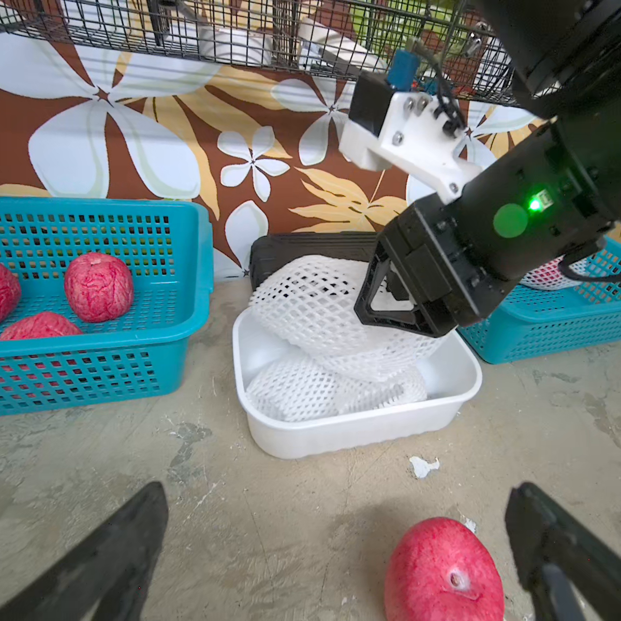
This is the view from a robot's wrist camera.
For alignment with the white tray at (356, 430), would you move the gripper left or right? Right, no doubt.
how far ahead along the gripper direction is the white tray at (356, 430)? About 16.7 centimetres along the axis.
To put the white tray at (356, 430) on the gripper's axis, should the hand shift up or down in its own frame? Shift down.
